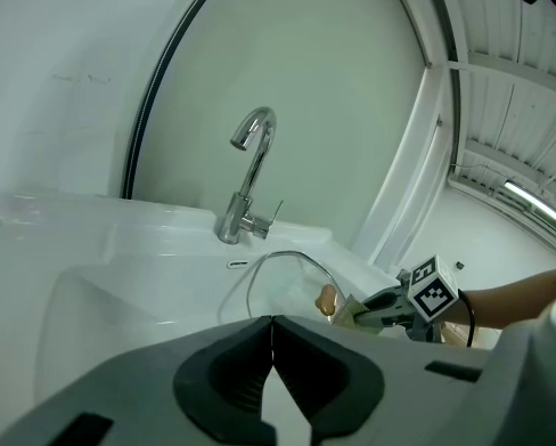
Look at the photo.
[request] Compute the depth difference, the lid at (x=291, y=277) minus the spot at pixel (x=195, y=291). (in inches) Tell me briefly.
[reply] Roughly 7.6 inches farther from the camera.
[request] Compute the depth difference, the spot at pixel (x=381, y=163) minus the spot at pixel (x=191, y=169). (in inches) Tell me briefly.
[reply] Roughly 27.4 inches farther from the camera.
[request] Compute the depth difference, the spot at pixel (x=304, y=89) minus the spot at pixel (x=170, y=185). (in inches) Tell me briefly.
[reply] Roughly 4.7 inches farther from the camera.
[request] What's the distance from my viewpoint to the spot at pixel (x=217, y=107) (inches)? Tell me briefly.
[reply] About 16.2 inches from the camera.
